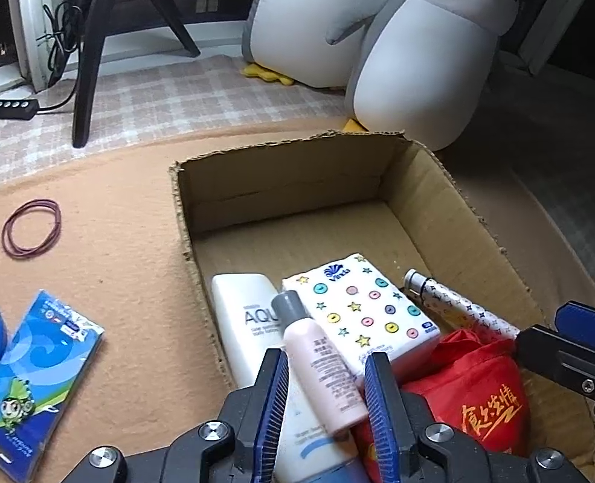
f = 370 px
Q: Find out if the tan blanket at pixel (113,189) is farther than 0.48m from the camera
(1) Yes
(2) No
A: 2
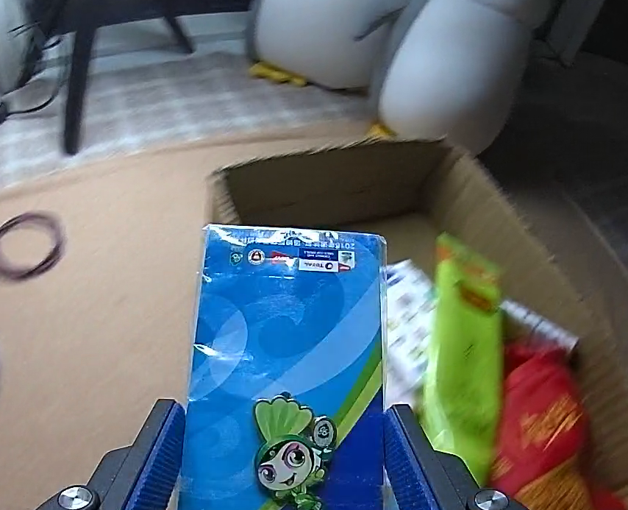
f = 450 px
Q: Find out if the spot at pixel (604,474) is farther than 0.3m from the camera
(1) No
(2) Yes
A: 1
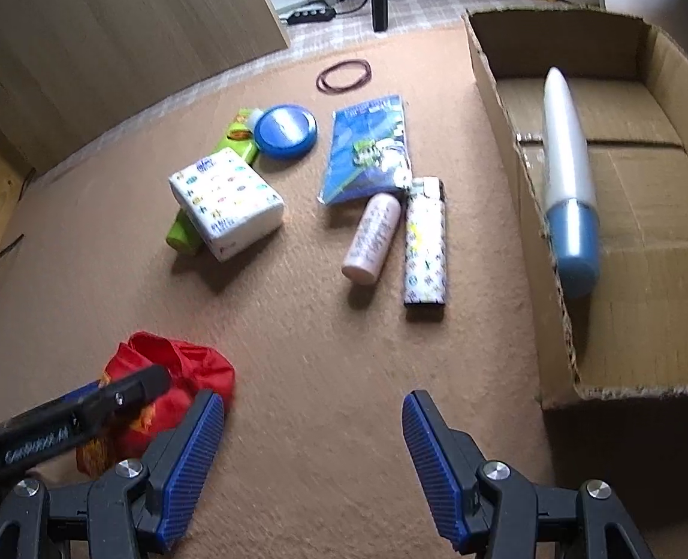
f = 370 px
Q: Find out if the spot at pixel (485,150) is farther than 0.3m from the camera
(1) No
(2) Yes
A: 1
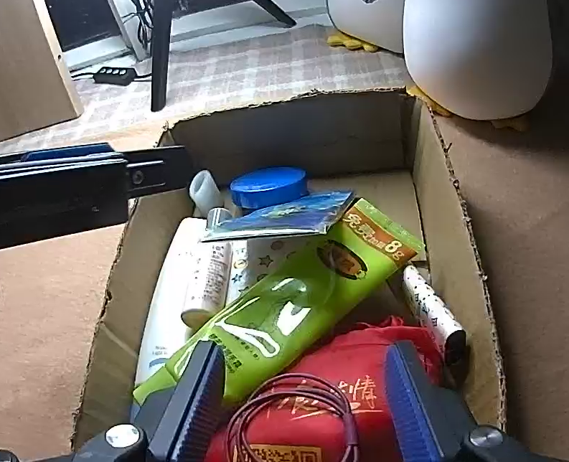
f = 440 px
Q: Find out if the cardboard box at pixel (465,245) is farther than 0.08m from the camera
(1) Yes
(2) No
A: 1
